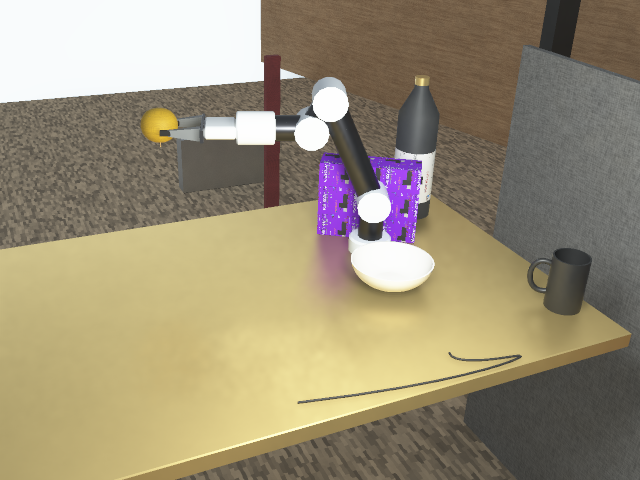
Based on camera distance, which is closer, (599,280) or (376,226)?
(376,226)

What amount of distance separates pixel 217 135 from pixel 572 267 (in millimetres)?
671

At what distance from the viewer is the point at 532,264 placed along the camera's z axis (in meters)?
1.32

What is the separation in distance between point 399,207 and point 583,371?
677 millimetres

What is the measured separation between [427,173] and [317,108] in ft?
1.23

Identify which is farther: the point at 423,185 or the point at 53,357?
the point at 423,185

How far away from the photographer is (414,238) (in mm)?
1534

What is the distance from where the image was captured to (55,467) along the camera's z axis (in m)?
0.94

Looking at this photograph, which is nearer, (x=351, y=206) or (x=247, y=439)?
(x=247, y=439)

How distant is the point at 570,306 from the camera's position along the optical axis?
4.267ft

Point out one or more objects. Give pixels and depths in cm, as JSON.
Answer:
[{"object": "bottle", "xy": [419, 136], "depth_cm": 155.4}]

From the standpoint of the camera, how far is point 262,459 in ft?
7.07

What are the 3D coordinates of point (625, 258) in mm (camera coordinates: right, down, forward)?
(669, 40, 1611)

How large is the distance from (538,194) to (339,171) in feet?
2.01

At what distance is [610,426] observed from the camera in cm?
173.8

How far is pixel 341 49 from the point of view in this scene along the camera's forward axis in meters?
5.61

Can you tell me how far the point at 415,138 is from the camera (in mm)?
1557

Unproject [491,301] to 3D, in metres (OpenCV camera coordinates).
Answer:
(0.313, 0.112, 1.343)
